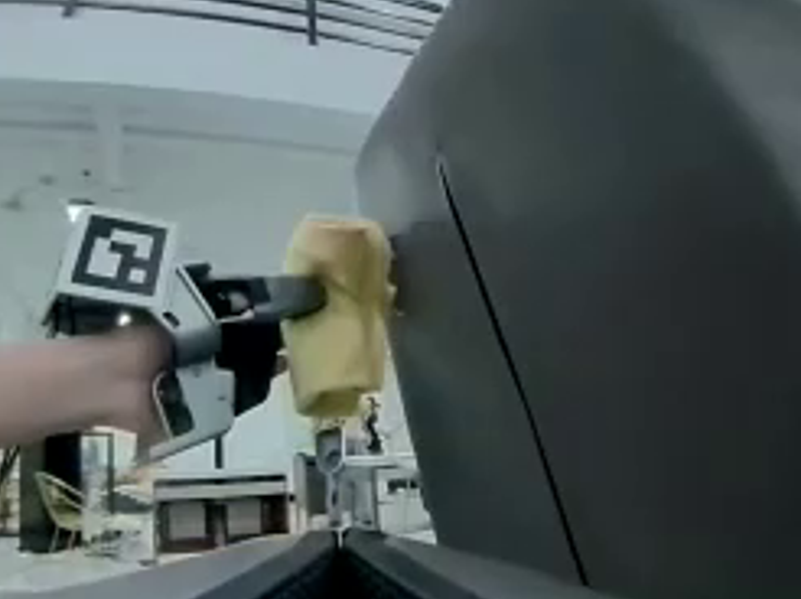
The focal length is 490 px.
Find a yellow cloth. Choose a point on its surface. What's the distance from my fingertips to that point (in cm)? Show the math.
Where the fingertips would meet: pixel (314, 515), depth ~ 10.7 cm
Yellow cloth: pixel (343, 323), depth ~ 39.3 cm
Ahead = object depth - fingertip depth = 39.3 - 10.7 = 28.6 cm
Right of the fingertips ~ 0.6 cm
Down from the fingertips ~ -2.1 cm
Straight-line distance = sqrt(ahead**2 + right**2 + down**2) = sqrt(28.6**2 + 0.6**2 + (-2.1)**2) = 28.7 cm
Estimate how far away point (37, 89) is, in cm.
224.5
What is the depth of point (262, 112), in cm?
266.8
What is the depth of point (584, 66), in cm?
18.9
